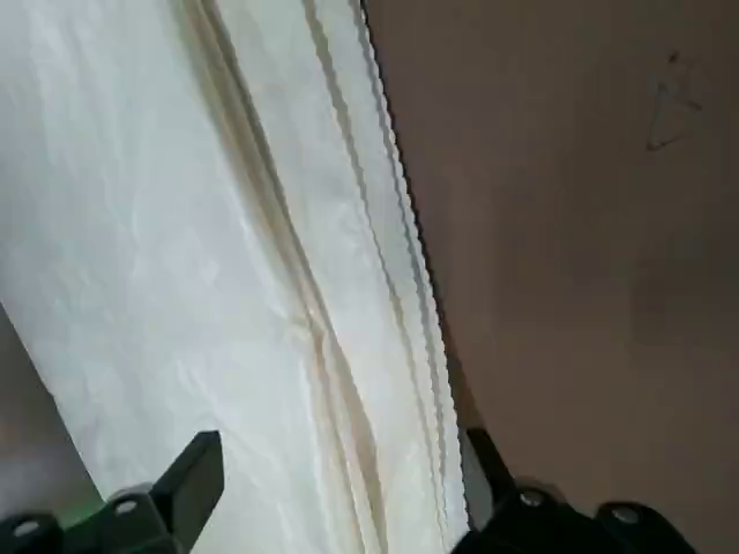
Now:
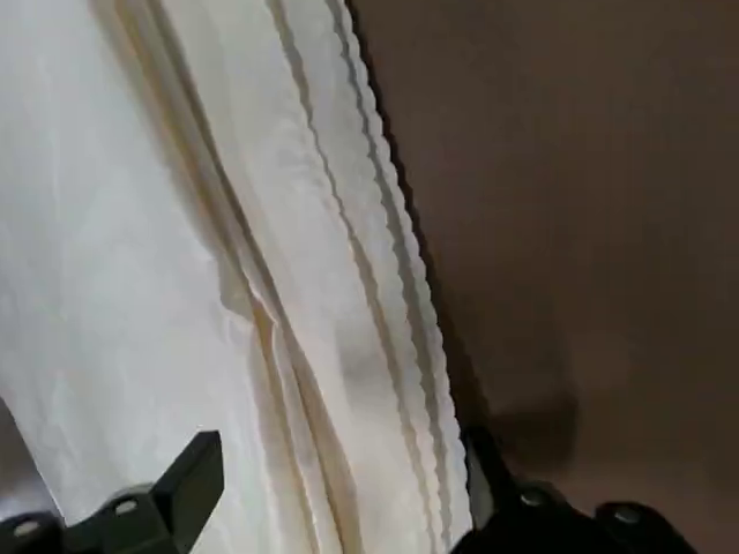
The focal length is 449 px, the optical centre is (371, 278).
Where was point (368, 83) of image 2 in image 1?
[408, 195]
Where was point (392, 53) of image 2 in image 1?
[425, 181]
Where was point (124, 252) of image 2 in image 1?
[197, 276]
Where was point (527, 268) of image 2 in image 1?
[498, 312]
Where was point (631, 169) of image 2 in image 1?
[557, 265]
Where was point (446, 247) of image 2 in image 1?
[450, 296]
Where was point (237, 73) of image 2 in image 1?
[314, 171]
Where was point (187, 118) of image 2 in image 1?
[271, 193]
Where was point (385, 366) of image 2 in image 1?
[404, 366]
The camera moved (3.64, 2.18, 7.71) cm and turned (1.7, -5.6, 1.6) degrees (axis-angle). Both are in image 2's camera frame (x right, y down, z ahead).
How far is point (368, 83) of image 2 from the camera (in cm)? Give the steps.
In image 1: (408, 195)
Lens distortion: small
Without the rotation = (408, 195) rotated by (-1.7, 5.6, -1.6) degrees = (450, 206)
Shift in y = 206 - 83 = 123 px
Pixels from centre = 206 - 278 = -72 px
Depth = (focal length * move down - pixels from centre * move ahead) / shift = (449 * 2.18 - (-72) * 7.71) / 123 = (978.82 - (-555.12)) / 123 = 1533.94 / 123 = 12.5 cm
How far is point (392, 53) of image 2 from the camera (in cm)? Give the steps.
In image 1: (425, 181)
Lens distortion: small
Without the rotation = (425, 181) rotated by (-1.7, 5.6, -1.6) degrees = (467, 191)
Shift in y = 191 - 53 = 138 px
Pixels from centre = 191 - 278 = -87 px
Depth = (focal length * move down - pixels from centre * move ahead) / shift = (449 * 2.18 - (-87) * 7.71) / 138 = (978.82 - (-670.77)) / 138 = 1649.59 / 138 = 12.0 cm
